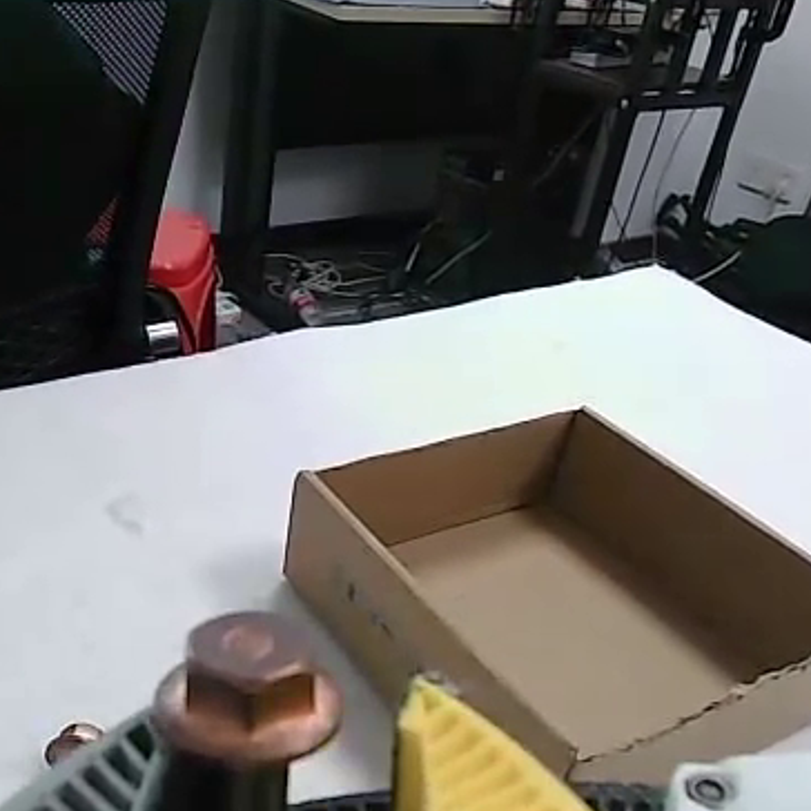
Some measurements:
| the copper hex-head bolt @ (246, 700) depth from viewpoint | 108 millimetres |
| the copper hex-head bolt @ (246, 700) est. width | 20 millimetres |
